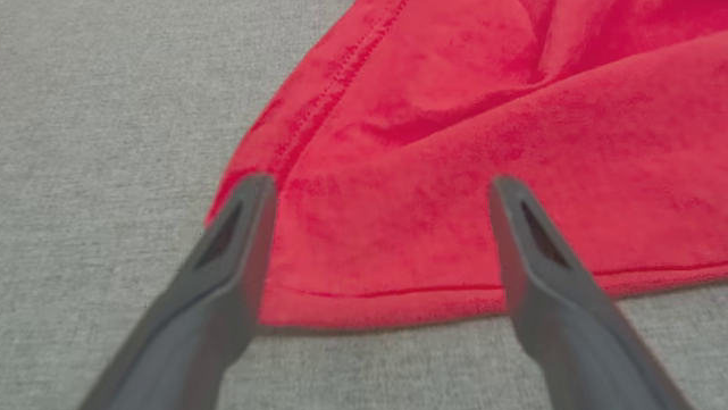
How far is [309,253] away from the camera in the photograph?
0.491 ft

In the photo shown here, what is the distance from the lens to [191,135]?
0.193m

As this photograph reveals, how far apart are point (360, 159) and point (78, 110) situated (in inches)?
4.56

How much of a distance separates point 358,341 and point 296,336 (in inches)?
0.61

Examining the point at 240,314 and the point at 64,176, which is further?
the point at 64,176

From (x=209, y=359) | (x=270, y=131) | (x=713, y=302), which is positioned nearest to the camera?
(x=209, y=359)

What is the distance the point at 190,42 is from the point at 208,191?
0.091 metres

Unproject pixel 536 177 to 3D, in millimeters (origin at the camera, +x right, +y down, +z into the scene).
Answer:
(47, -8, 150)

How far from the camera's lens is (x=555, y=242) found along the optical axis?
0.280 feet

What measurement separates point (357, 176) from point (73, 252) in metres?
0.085

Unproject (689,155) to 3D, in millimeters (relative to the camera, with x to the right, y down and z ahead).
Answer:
(91, -14, 149)

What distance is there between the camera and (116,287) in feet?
0.516

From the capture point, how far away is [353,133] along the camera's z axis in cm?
17.4

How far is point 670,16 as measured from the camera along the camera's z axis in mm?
193

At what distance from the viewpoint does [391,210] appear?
0.493 feet

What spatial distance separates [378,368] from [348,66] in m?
0.098

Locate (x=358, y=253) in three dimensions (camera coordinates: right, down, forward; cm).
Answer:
(-0.1, 1.3, 14.8)

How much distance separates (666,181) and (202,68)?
0.559 ft

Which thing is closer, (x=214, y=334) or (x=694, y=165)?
(x=214, y=334)

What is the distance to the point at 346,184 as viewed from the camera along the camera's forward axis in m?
0.155

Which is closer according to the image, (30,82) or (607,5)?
(607,5)

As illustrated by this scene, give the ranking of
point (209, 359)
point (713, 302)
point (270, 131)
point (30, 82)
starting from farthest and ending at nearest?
1. point (30, 82)
2. point (270, 131)
3. point (713, 302)
4. point (209, 359)

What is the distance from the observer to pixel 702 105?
15.2 cm
